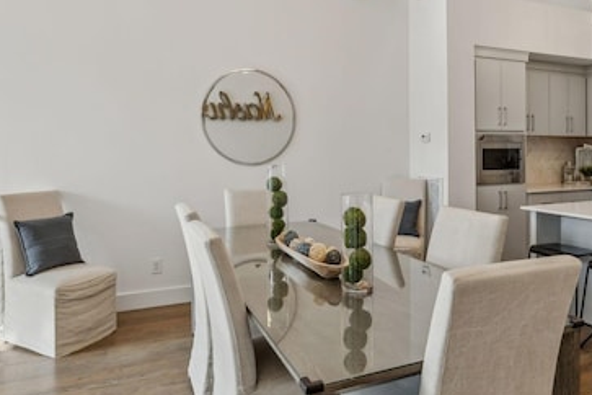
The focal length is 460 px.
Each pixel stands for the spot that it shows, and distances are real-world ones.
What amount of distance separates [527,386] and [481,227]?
3.26 ft

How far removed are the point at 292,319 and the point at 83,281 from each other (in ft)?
7.16

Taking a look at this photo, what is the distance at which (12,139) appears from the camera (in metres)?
3.66

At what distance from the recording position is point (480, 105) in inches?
172

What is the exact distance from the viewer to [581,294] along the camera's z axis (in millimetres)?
3301

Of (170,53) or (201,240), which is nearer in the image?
(201,240)

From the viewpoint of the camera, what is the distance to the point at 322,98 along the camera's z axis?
4427 millimetres

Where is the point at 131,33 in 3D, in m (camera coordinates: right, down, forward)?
(-1.34, -1.37, 3.82)

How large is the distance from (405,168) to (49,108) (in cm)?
329

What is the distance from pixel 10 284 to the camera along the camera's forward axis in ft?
11.1

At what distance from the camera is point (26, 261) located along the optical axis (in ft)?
11.3

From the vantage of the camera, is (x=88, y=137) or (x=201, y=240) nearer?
(x=201, y=240)

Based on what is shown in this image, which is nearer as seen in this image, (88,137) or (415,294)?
(415,294)

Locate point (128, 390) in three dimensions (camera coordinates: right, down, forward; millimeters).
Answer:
(-906, 1045, 2755)

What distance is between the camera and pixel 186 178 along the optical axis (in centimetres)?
409

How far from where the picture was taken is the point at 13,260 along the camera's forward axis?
3.45 metres

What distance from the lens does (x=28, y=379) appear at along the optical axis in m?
2.94

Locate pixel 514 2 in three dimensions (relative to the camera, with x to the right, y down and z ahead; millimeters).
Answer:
(2239, -1995, 4344)

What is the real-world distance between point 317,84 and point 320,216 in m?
1.29

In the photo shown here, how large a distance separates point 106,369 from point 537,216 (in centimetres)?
314

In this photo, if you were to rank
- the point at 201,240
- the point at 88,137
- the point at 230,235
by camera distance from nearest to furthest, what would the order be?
the point at 201,240 → the point at 230,235 → the point at 88,137

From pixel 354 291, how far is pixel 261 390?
19.1 inches

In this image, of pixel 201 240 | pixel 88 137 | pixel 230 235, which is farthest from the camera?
pixel 88 137
